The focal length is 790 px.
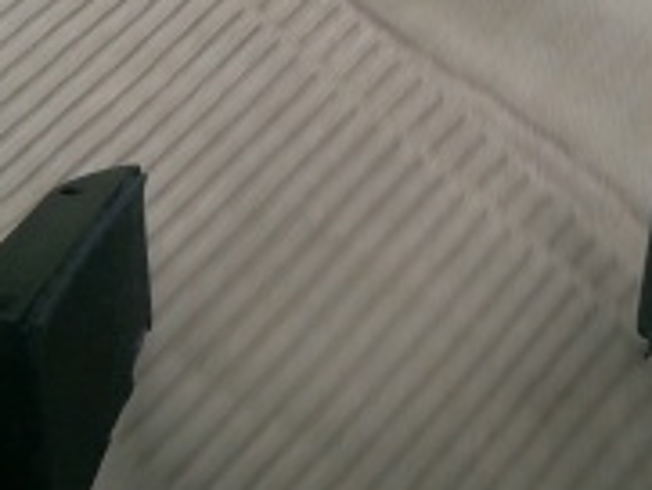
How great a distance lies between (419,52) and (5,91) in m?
0.084

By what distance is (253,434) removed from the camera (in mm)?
135

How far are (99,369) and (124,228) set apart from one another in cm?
1.7

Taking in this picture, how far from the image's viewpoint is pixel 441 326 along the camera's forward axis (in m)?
0.139

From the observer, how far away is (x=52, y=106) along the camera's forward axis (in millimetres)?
155

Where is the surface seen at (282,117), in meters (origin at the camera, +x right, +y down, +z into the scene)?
(-0.008, -0.025, 0.151)

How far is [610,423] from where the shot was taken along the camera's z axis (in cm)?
11.4

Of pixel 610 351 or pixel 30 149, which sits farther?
pixel 30 149

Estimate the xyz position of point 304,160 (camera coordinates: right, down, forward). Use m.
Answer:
(-0.004, -0.016, 0.148)

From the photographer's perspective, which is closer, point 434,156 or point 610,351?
point 610,351

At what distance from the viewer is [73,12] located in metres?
0.160

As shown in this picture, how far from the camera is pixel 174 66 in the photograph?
15.5cm

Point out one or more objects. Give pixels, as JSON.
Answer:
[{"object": "ribbed band", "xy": [318, 199]}]

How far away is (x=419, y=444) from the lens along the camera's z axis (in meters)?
0.135

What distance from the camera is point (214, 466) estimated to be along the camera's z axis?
0.132 meters

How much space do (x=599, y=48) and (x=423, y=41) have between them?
3.6 centimetres

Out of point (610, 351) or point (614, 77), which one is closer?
point (610, 351)
